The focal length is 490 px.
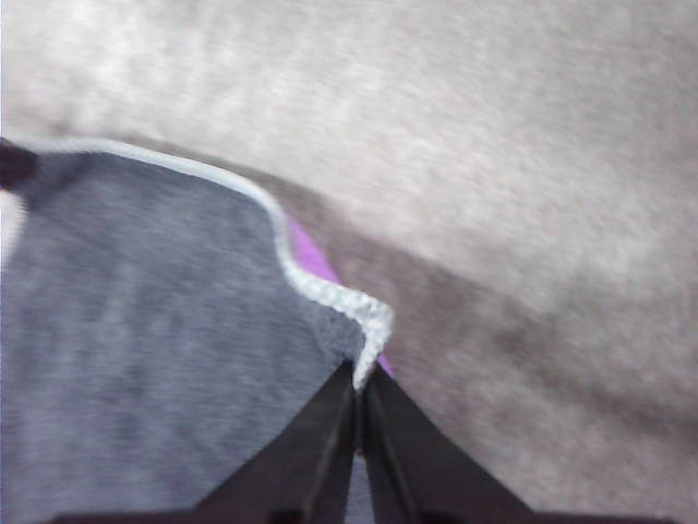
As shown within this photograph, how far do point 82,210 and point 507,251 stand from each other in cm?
19.7

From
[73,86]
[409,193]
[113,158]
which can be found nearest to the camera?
[409,193]

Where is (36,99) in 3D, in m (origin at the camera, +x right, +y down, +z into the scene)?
(-0.183, -0.091, 0.281)

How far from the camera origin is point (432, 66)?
15.6cm

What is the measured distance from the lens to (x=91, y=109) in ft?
0.818

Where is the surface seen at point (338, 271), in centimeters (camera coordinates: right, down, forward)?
(-0.6, 0.3, 15.6)

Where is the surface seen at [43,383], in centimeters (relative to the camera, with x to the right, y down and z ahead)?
(-13.8, 5.4, 21.7)

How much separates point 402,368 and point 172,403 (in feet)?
0.297

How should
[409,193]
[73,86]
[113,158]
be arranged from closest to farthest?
[409,193]
[113,158]
[73,86]

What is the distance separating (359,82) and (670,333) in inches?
4.68

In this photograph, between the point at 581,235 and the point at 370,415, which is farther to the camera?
the point at 581,235

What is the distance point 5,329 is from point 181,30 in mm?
166

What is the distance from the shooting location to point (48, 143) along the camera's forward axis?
0.262 metres

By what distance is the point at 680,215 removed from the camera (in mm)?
114

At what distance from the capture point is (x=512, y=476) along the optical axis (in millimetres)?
119

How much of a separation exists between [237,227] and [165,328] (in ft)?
0.157

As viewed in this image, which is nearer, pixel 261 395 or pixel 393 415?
pixel 393 415

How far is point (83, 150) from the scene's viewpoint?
0.232 metres

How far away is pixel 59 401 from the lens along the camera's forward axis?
8.22 inches

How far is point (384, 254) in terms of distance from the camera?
0.149m

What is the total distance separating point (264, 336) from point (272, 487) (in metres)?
0.095

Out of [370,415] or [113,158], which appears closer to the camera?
[370,415]

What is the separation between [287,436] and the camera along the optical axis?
3.41 inches
